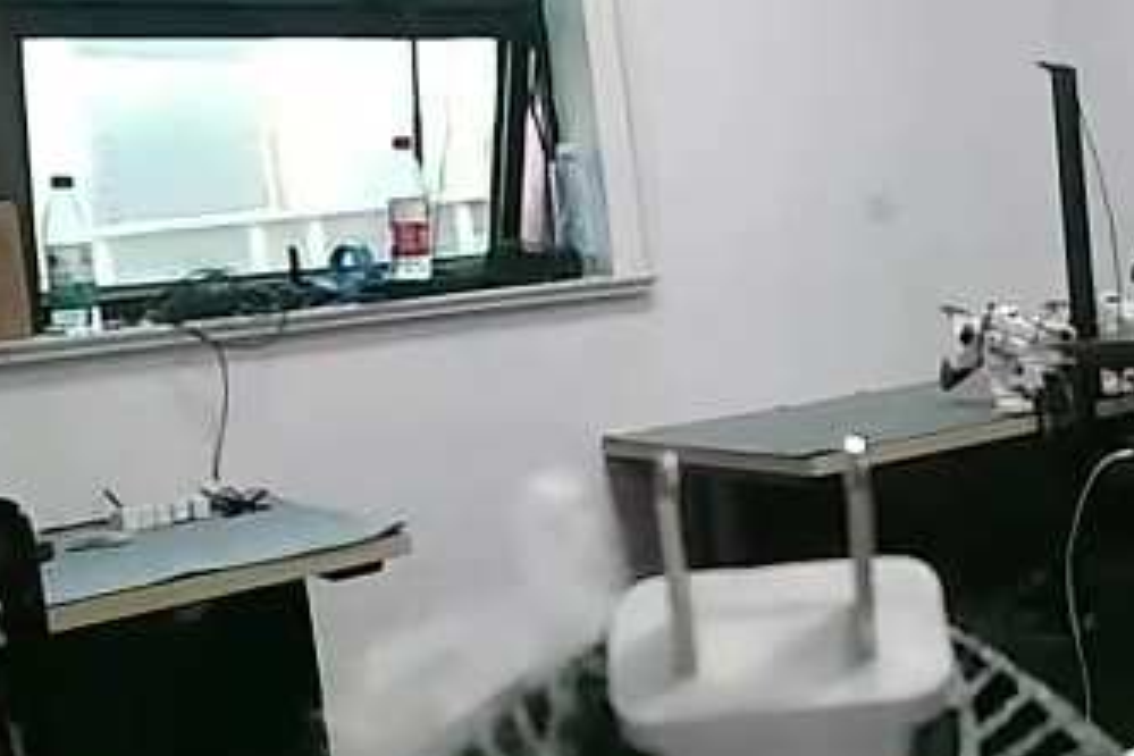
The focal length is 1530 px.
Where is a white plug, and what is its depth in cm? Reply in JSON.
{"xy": [778, 689], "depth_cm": 11.0}
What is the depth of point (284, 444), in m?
2.388
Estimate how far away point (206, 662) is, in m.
1.770
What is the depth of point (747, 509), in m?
2.440
